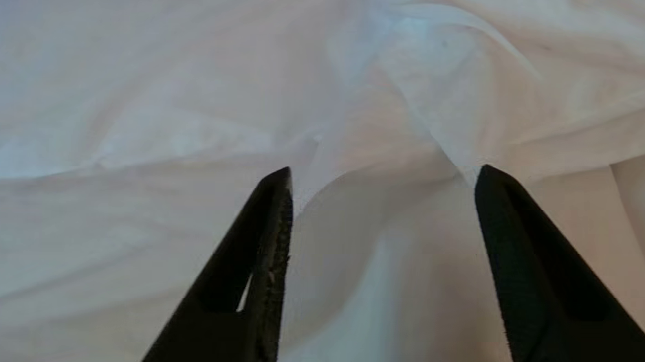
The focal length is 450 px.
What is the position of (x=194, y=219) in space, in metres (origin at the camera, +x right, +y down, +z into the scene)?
(-0.063, 0.019, 0.224)

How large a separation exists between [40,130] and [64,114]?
1.6 centimetres

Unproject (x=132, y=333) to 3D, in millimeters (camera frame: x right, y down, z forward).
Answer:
(-80, 65, 189)

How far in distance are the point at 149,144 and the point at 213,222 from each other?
68 mm

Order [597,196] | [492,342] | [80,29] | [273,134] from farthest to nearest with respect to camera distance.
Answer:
[80,29] → [273,134] → [597,196] → [492,342]

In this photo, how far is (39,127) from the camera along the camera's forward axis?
10.57 inches

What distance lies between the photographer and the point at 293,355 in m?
0.181

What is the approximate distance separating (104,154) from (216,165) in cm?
6.4

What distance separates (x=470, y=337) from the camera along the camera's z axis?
0.142 m

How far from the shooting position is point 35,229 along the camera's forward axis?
224 millimetres

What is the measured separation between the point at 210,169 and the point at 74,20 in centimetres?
18.0

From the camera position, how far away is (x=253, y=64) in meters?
0.292

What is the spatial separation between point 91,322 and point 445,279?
0.151 meters

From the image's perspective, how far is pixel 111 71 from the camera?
0.963ft

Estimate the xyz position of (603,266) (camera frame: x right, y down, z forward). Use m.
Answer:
(0.105, 0.032, 0.158)

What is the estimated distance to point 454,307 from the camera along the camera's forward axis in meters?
0.150

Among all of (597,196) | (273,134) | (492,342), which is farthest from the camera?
(273,134)

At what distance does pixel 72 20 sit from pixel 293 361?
0.959 ft

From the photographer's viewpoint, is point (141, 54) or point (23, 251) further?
point (141, 54)

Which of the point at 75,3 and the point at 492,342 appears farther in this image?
the point at 75,3

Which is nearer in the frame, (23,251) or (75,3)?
(23,251)

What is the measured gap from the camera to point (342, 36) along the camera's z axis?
0.305 m

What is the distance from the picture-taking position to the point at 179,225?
0.728 feet
